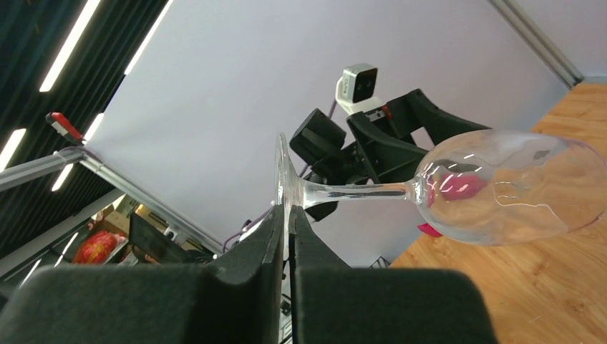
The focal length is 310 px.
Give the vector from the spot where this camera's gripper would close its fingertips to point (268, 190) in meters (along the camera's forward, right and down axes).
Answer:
(0.782, -0.090, 0.041)

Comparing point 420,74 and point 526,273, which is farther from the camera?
point 420,74

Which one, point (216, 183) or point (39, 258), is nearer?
point (216, 183)

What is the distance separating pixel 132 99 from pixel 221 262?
91.8 cm

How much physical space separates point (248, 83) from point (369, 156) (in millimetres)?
575

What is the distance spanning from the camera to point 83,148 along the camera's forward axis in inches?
35.03

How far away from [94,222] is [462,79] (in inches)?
186.06

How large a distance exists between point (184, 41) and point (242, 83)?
0.181 metres

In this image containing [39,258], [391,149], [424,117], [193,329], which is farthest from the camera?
[39,258]

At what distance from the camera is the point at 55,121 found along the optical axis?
85.9 centimetres

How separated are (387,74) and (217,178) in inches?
22.26

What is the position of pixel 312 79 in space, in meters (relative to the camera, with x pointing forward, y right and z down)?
(0.833, 0.032, -0.244)

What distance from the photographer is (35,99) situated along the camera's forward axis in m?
2.437

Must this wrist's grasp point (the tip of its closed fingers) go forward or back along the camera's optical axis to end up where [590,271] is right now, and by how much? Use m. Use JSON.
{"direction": "forward", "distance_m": 0.350}

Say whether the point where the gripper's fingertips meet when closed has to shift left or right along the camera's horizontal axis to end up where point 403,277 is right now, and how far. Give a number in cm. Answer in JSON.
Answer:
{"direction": "right", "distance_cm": 1.7}

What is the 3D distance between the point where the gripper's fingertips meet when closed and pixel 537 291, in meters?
0.617

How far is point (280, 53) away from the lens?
0.812 metres

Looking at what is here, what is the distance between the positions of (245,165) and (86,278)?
2.907 ft

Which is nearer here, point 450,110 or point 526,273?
point 526,273

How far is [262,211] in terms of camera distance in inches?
37.44

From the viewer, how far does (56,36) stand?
7.430 feet

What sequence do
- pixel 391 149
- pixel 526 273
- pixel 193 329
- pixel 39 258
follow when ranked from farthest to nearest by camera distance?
pixel 39 258 > pixel 526 273 > pixel 391 149 > pixel 193 329

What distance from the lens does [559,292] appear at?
20.35 inches

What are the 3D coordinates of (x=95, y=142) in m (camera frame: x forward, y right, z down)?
(0.889, -0.597, -0.081)

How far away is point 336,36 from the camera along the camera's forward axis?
2.622 feet

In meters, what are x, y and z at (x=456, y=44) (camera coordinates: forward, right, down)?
(0.803, 0.409, -0.331)

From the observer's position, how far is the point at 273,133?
0.878 meters
